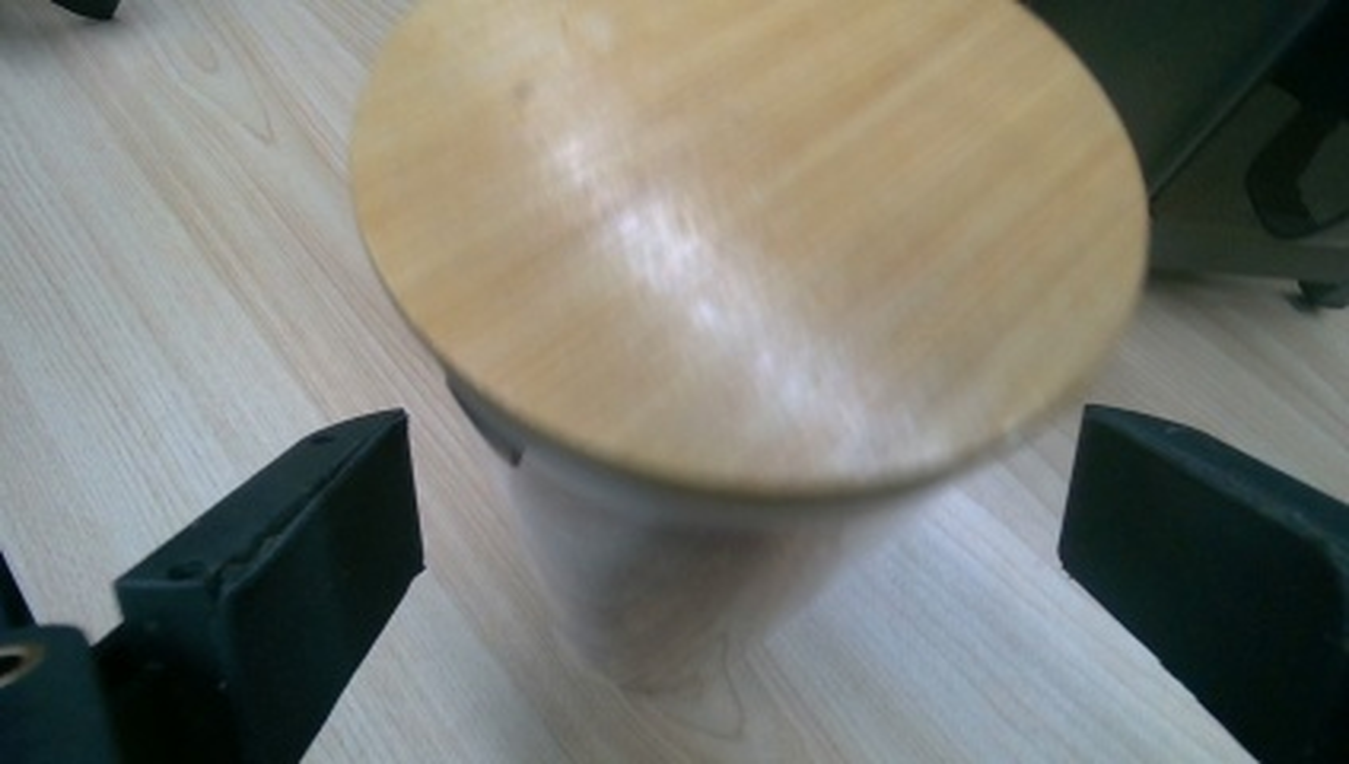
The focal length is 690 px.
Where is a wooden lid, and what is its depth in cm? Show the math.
Position in the image: (755, 224)
Opposite edges: (370, 249), (1143, 249)
Span in pixels = 1143 - 370 = 773 px
Actual span: about 6.1 cm
Depth = focal length * actual span / span in pixels = 690 * 6.1 / 773 = 5.4 cm
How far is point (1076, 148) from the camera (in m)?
0.061
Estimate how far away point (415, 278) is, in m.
0.051
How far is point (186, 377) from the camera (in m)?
0.211
